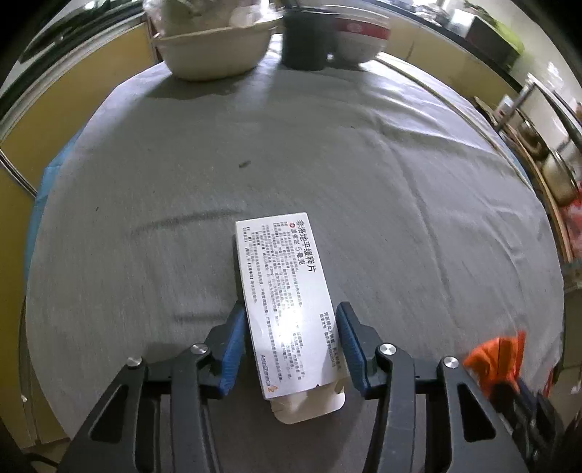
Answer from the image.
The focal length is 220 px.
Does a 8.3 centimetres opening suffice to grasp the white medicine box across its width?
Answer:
yes
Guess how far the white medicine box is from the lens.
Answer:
It's 11.2 centimetres away.
